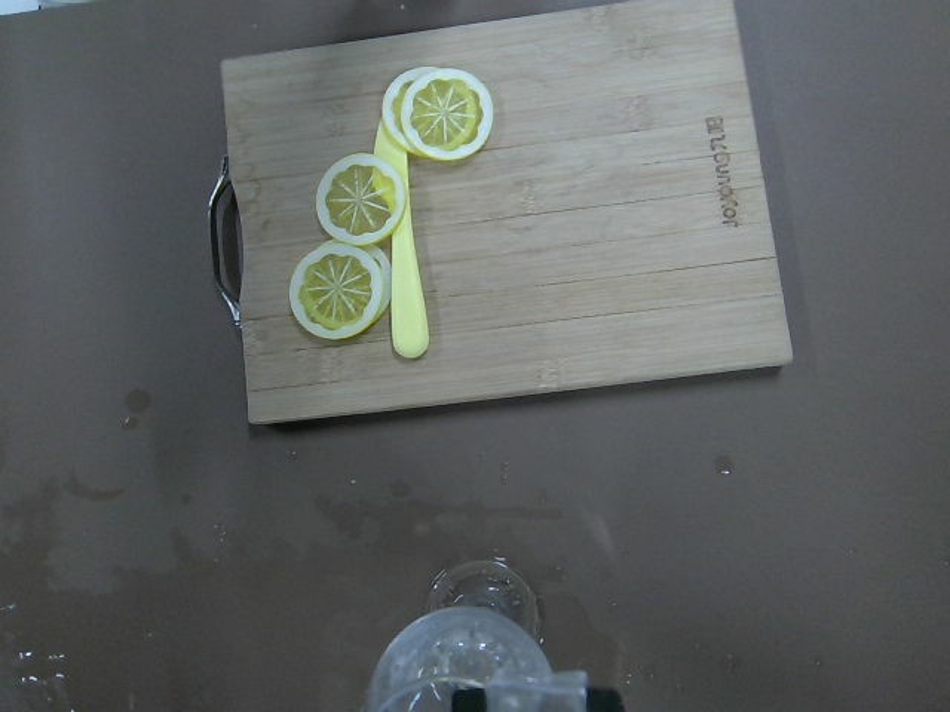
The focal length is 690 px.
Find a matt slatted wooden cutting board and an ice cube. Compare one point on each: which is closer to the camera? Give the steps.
Matt slatted wooden cutting board: at (594, 266), depth ≈ 41.7 cm
Ice cube: at (517, 689), depth ≈ 16.3 cm
Depths: 16.3 < 41.7
Answer: ice cube
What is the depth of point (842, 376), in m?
0.416
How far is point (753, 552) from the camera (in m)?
0.409
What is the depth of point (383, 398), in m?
0.417
